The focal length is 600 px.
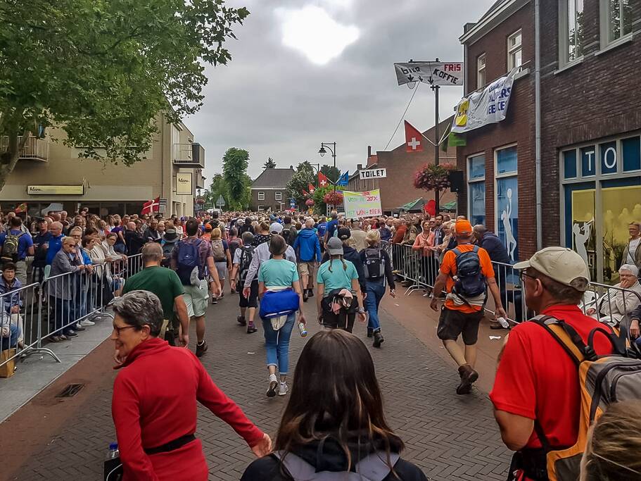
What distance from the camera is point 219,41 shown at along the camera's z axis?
1181cm

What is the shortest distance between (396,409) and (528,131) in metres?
10.4

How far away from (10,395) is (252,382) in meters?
2.77

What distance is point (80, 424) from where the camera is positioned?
5.93 meters

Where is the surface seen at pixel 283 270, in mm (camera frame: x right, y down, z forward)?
(-419, 341, 6715)

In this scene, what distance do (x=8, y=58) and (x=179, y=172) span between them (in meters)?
30.6

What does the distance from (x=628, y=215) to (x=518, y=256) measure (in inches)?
184

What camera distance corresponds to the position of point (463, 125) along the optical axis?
18.4 m

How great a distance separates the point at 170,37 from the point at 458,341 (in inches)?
281

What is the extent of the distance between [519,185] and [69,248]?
1053 cm

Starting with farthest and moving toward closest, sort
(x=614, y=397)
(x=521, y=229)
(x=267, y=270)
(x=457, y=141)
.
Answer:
1. (x=457, y=141)
2. (x=521, y=229)
3. (x=267, y=270)
4. (x=614, y=397)

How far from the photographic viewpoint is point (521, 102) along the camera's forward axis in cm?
1502

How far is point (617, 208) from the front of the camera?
11.1m

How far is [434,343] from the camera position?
9368 mm

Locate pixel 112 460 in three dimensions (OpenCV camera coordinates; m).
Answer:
(-1.07, 1.14, 3.09)

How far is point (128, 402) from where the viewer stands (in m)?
2.91

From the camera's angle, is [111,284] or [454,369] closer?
[454,369]

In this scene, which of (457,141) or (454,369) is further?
(457,141)

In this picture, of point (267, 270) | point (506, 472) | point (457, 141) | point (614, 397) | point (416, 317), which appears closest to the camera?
point (614, 397)

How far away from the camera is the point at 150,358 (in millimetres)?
3064

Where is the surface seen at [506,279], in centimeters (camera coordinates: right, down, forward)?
(321, 68, 1026)

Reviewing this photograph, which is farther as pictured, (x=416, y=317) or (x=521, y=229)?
(x=521, y=229)

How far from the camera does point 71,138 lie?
2082 centimetres
